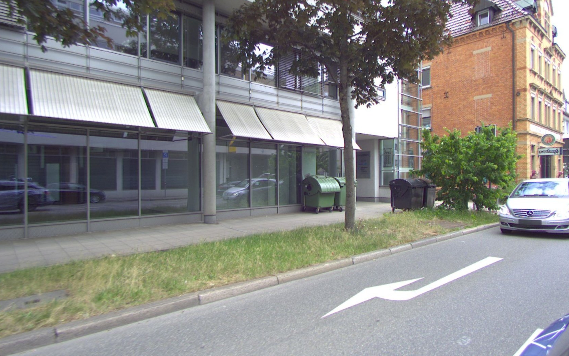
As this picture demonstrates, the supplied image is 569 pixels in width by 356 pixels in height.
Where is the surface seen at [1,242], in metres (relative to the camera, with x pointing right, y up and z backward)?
(-6.42, -1.40, -7.41)

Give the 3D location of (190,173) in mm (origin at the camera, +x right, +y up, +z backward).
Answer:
(-3284, 143, -11620)

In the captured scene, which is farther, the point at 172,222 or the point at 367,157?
the point at 367,157

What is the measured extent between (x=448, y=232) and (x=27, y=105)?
11299mm

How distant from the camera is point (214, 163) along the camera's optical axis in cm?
1069

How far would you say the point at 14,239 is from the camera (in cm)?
763

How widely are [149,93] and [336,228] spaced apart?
6.47m

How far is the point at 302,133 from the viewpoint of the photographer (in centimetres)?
1294

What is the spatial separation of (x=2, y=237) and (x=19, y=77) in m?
3.63

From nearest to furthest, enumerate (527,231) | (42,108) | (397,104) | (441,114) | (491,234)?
(42,108) < (491,234) < (527,231) < (397,104) < (441,114)

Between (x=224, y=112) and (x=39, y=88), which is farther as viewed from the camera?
(x=224, y=112)

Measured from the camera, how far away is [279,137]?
11714 mm

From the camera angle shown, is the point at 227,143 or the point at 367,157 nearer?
the point at 227,143

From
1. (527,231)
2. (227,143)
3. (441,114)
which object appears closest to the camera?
(527,231)

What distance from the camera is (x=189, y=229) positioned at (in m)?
9.39

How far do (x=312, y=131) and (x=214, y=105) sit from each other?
4029 mm

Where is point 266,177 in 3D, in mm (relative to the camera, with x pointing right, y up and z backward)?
(-716, 17, -13650)

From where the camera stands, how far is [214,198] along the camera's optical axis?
10662 mm

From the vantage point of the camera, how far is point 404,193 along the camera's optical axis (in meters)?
14.0

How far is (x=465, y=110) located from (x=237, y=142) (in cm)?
1912

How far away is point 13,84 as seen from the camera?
730 centimetres

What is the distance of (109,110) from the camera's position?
8308mm

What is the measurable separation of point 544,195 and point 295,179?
8355 millimetres
